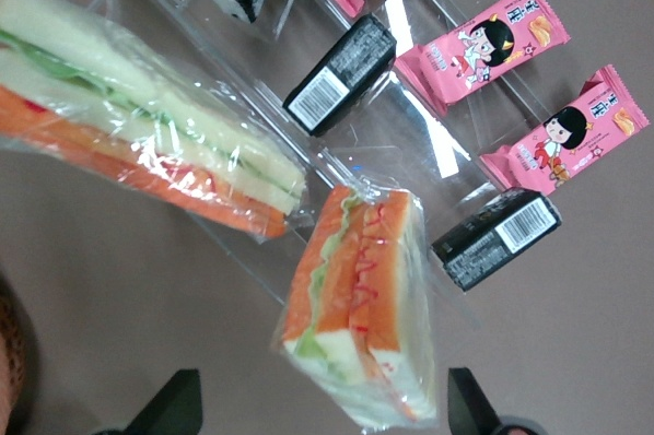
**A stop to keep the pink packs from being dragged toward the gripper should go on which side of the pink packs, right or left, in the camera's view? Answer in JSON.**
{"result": "left"}

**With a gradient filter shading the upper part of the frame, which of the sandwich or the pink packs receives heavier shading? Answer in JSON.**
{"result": "the pink packs"}

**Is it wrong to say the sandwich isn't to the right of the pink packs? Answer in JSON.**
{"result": "no"}

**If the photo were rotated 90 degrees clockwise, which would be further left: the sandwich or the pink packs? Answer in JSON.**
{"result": "the sandwich"}

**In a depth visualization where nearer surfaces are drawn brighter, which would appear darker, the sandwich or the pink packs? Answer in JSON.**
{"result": "the pink packs"}

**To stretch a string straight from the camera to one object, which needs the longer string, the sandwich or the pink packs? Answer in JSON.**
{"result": "the pink packs"}

